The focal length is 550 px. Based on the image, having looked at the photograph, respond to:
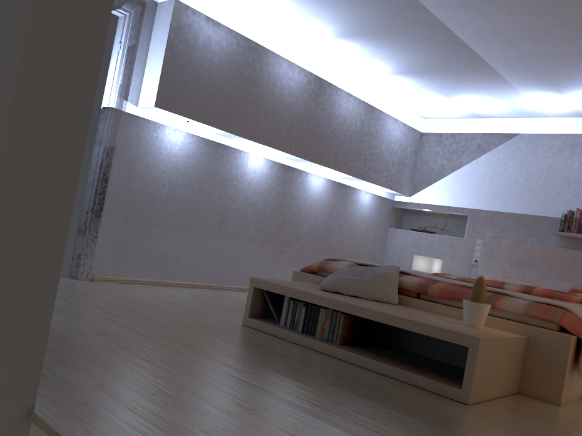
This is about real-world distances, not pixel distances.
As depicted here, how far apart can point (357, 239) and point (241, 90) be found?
8.60ft

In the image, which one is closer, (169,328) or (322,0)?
(169,328)

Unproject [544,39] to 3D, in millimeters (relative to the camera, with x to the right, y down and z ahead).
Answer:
(1870, -1324, 4138)

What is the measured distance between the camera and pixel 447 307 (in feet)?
10.8

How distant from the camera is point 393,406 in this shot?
7.33ft

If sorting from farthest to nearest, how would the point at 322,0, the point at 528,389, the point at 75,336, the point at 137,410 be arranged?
the point at 322,0 → the point at 528,389 → the point at 75,336 → the point at 137,410

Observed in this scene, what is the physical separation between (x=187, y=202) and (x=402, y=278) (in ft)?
6.60

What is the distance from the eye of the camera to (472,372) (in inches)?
98.3

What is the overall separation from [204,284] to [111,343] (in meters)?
2.55

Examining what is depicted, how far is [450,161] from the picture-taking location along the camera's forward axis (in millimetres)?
6727

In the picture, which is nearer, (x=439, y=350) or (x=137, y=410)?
(x=137, y=410)

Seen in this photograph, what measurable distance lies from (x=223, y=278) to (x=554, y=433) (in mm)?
3336

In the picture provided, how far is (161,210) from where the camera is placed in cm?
454

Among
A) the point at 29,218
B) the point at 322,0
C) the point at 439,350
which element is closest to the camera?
the point at 29,218

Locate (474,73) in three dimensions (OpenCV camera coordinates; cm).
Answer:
(167, -133, 511)

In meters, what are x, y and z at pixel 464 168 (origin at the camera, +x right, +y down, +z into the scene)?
(2.05, -0.58, 6.60)

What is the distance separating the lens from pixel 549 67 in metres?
4.66

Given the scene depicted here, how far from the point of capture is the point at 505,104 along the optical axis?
5.85 meters

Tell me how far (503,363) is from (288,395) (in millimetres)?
1227

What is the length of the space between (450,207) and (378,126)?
133cm

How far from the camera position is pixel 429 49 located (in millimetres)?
4724

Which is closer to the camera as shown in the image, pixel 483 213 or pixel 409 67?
pixel 409 67

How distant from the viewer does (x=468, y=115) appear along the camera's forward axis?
258 inches
